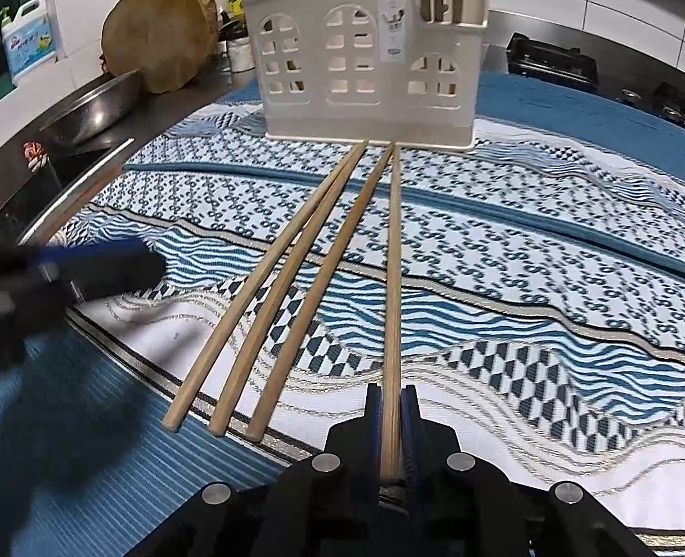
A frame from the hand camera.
1. how much further back is the surface at (568, 184) compared to the surface at (559, 541)
Round it.
0.17 meters.
2. When you look at this picture and think about how far things are from the camera, which would you say is nearer, the holder @ (367, 61) or the surface at (458, 361)?
The surface at (458, 361).
3. Which is farther from the spot the photo was taken from, the surface at (176, 459) or the surface at (546, 210)?
The surface at (546, 210).
4. Along the viewing direction, how far away is the surface at (168, 171)? Round it.
0.32 meters.
5. What is the depth value of the surface at (287, 117)? Round it.
0.29 meters.
